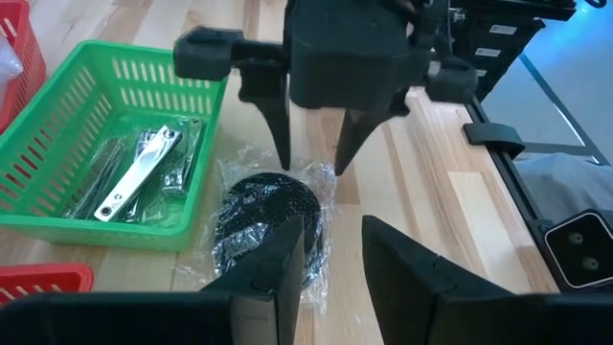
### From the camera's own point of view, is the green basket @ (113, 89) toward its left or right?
left

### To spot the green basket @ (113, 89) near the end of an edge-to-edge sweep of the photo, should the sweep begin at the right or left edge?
right

